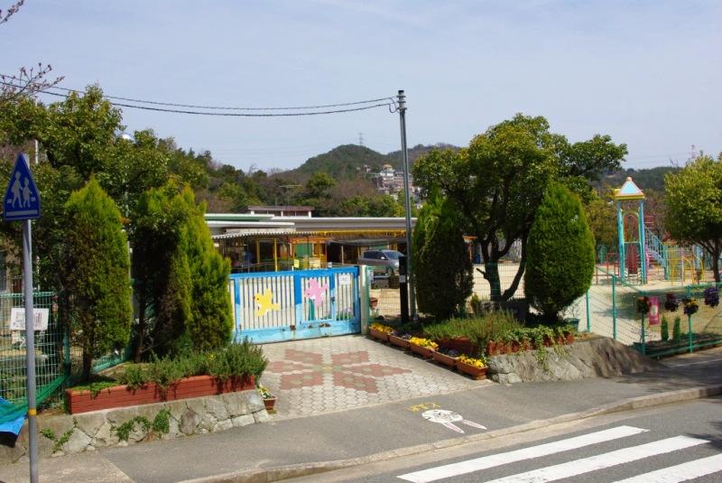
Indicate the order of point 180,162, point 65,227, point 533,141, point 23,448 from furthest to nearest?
point 533,141 → point 180,162 → point 65,227 → point 23,448

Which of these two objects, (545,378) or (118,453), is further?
(545,378)

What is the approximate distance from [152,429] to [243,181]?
7229 centimetres

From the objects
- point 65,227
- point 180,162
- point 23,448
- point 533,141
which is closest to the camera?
point 23,448

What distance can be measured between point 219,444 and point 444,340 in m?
5.84

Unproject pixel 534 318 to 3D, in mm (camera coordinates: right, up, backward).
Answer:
(3713, -1639, -14336)

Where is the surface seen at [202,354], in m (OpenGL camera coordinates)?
(-2.39, -1.70, -10.10)

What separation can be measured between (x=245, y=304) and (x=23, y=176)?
25.1 ft

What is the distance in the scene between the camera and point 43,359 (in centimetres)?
904

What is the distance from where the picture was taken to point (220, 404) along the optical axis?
9.50 m

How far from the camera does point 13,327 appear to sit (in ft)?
26.2

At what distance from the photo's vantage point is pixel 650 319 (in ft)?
51.4

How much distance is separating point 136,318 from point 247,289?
3.30m

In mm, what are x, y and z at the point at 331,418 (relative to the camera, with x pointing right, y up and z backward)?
(-435, -2625, -9953)

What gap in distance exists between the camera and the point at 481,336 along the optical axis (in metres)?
12.4

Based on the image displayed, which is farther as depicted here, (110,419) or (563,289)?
(563,289)

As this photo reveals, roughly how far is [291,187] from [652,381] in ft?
223

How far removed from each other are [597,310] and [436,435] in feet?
38.8

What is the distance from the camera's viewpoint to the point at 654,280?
104ft

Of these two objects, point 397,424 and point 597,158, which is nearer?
point 397,424

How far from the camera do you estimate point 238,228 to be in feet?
104

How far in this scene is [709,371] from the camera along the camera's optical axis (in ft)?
46.2

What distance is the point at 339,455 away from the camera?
8438 millimetres
